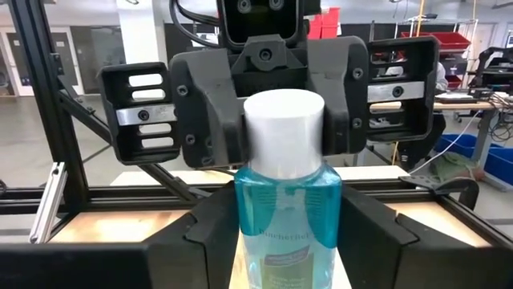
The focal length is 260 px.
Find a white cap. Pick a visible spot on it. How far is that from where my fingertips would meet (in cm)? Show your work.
Where the fingertips would meet: pixel (282, 189), depth: about 10.9 cm
White cap: pixel (282, 111), depth: about 7.6 cm
Forward = object depth - fingertip depth = 7.6 - 10.9 = -3.3 cm
Right of the fingertips: about -0.3 cm
Down from the fingertips: about -2.8 cm
Straight-line distance = sqrt(forward^2 + right^2 + down^2) = sqrt((-3.3)^2 + (-0.3)^2 + (-2.8)^2) = 4.3 cm
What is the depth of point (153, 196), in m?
0.537
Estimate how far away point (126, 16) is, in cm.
409.3
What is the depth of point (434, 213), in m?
0.484
